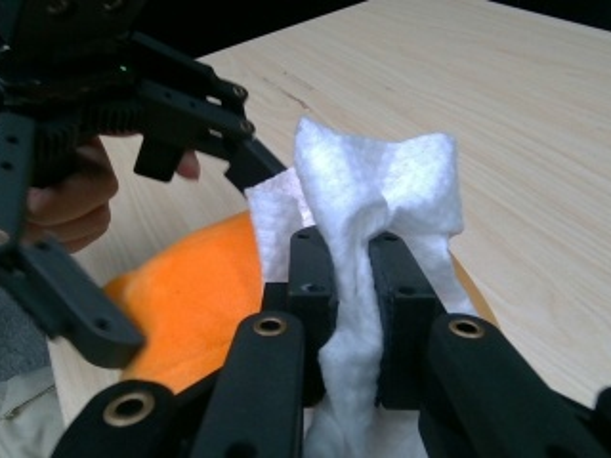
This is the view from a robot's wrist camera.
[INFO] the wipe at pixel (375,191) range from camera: 9.7 cm
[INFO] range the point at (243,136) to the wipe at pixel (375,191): 9.9 cm
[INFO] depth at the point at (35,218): 15.4 cm
